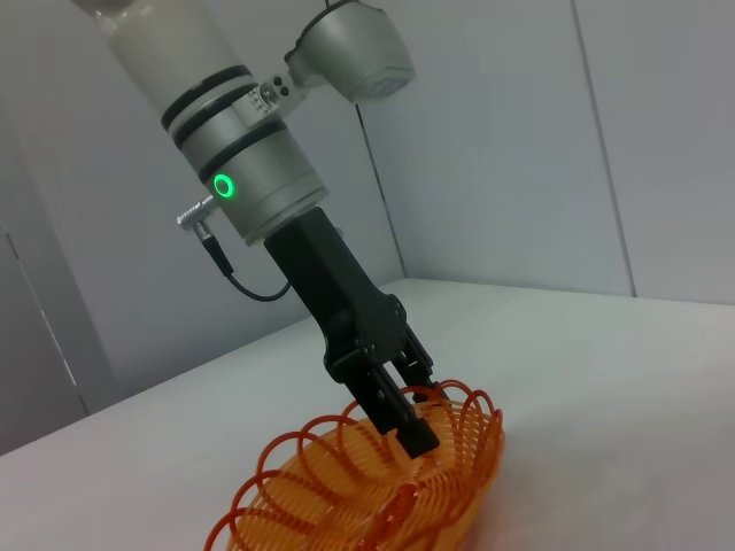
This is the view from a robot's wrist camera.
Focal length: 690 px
Operator: Give the 3D distance separating the spot at pixel [149, 156] and the spot at pixel [617, 44].
1. 24.4 centimetres
2. 52.8 centimetres
3. 114.3 centimetres
4. 247.3 centimetres
Robot: 2
Operator: Give the 3D distance separating the spot at pixel [603, 198] and the spot at pixel [572, 169].
1. 2.0 centimetres
2. 1.3 centimetres
3. 2.9 centimetres
4. 4.2 centimetres
Robot: 4
Operator: Give the 3D distance separating the spot at pixel [705, 110] and the spot at pixel [322, 165].
1. 77.5 centimetres
2. 52.3 centimetres
Robot: 2
Operator: Camera-to-spot at pixel [603, 198] range?
1. 250.8 centimetres
2. 500.9 centimetres
3. 125.6 centimetres
4. 62.9 centimetres
Robot: 4
Operator: Seen from the camera, which is farther off, the spot at pixel [322, 165] or the spot at pixel [572, 169]?
1. the spot at pixel [322, 165]
2. the spot at pixel [572, 169]
Robot: 1
